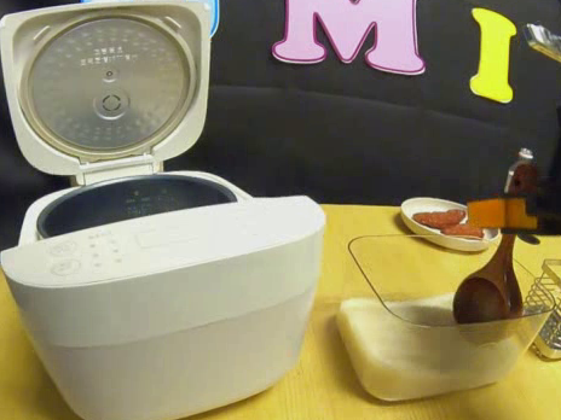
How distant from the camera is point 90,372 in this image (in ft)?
0.675

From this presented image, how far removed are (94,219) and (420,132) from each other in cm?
72.5

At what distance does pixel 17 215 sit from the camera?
729 millimetres

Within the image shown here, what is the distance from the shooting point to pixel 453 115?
0.838 m

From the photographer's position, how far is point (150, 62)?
0.407 metres

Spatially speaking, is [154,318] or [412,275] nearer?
[154,318]

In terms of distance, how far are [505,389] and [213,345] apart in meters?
0.340

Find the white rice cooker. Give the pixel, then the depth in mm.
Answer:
(165, 311), 210 mm

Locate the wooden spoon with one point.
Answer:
(489, 287)

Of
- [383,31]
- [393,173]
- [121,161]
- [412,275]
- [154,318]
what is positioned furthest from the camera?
[393,173]

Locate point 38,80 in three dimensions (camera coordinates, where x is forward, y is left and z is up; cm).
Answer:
(34.6, 25.2, 17.8)

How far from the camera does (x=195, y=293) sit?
215mm

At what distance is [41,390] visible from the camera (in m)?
0.277

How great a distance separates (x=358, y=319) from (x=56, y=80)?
1.456ft

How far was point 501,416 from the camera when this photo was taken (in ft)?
0.974

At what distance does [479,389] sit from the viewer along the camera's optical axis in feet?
1.103

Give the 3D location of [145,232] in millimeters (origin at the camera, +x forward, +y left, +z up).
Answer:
(232, 84, -15)

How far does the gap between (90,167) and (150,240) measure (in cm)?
25.8

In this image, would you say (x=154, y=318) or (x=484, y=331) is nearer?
(x=154, y=318)
